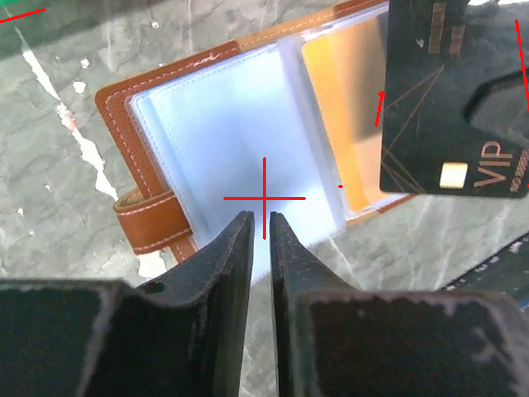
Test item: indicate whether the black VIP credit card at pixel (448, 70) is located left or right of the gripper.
right
